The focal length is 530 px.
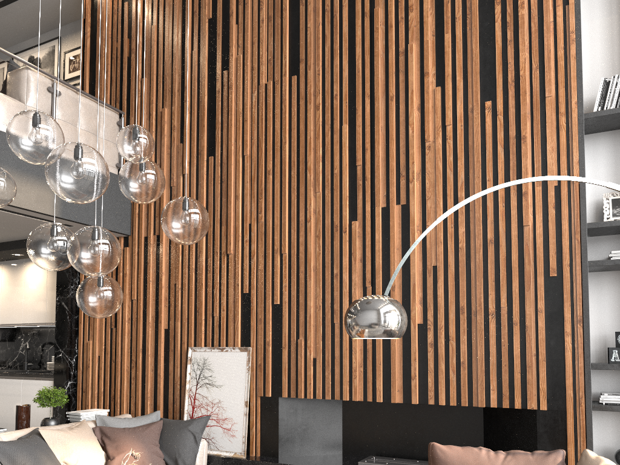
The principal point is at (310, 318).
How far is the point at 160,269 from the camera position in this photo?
5.41 meters

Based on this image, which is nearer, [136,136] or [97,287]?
[136,136]

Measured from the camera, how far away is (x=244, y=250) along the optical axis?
4.99m

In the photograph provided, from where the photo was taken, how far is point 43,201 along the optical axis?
4734mm

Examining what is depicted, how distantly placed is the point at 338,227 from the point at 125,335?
2620 mm

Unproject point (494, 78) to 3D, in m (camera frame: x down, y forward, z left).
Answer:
(-1.84, 4.06, -1.41)

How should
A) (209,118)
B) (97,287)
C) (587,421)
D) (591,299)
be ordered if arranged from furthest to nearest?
(209,118)
(591,299)
(587,421)
(97,287)

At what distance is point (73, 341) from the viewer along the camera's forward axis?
591cm

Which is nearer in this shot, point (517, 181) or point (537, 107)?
point (517, 181)

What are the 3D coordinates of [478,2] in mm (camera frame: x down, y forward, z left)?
(-2470, 4142, -1318)

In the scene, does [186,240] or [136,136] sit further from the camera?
[186,240]

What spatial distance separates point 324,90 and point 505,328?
2.61m

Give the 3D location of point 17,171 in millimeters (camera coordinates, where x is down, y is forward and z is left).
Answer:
(-1262, 4526, 2495)

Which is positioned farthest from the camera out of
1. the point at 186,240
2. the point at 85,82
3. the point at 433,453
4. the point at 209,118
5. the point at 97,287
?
the point at 85,82

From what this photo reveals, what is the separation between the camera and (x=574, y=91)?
3779 mm

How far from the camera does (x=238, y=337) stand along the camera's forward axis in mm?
4960

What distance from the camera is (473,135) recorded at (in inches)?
161

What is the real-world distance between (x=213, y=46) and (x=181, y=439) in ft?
12.6

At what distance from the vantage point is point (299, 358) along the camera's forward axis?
15.3 ft

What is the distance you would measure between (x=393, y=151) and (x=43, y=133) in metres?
2.89

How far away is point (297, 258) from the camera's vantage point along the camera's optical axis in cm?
475

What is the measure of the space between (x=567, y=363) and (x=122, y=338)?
14.1 ft

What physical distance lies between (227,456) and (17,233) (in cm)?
325
